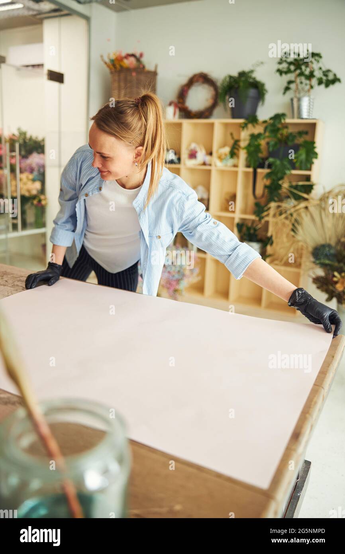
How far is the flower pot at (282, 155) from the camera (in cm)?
365.8
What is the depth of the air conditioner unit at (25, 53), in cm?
366.8
